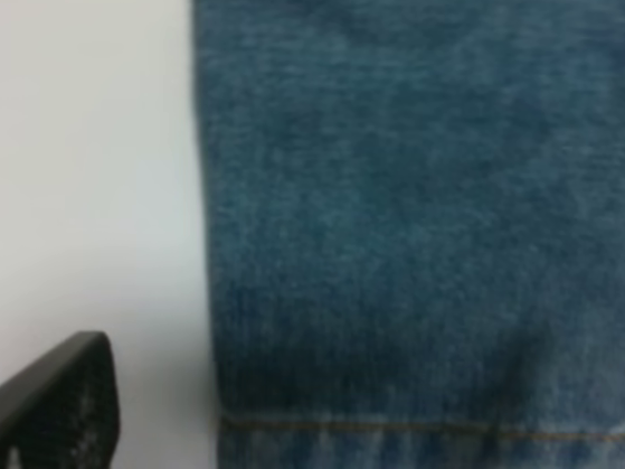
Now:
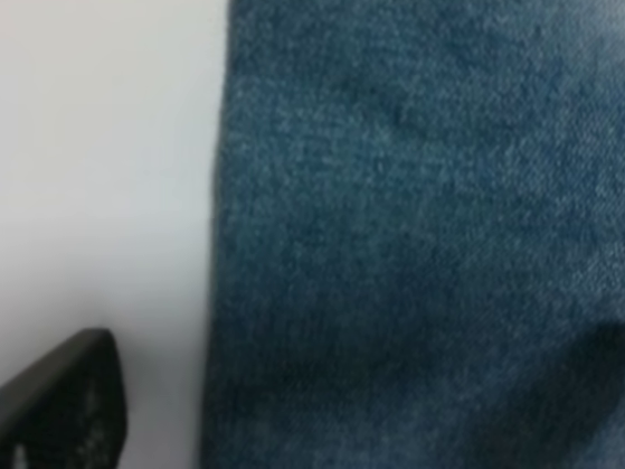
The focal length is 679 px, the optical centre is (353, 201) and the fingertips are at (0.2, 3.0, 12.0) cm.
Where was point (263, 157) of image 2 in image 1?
[233, 69]
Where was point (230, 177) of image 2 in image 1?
[207, 91]
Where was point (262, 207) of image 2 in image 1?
[239, 116]
